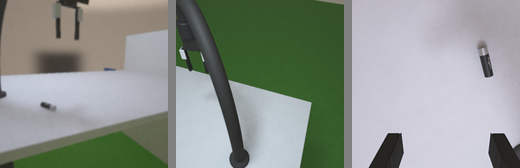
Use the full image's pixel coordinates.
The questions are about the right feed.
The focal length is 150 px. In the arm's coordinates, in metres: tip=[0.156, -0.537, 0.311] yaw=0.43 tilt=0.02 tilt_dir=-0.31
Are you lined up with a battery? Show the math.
Battery: at (485, 61)
Where the gripper would land: (444, 67)
Error right in the picture ≈ 0.093 m
Error up in the picture ≈ 0.018 m
Picture right, in the arm's axes = (cos(yaw), sin(yaw)) = (cos(0.43), sin(0.43)) = (0.909, 0.417)
Picture up, in the arm's axes = (-sin(yaw), cos(yaw)) = (-0.417, 0.909)
Move = error right * picture right + error up * picture up = 0.093 * (0.909, 0.417) + 0.018 * (-0.417, 0.909) = (0.077, 0.055) m
New position = tip + move = (0.156, -0.537) + (0.077, 0.055) = (0.233, -0.482) m
Distance to move = sqrt(0.077^2 + 0.055^2) = 0.095 m
Lined up (within 0.02 m)? 0.095 >= 0.02, so no
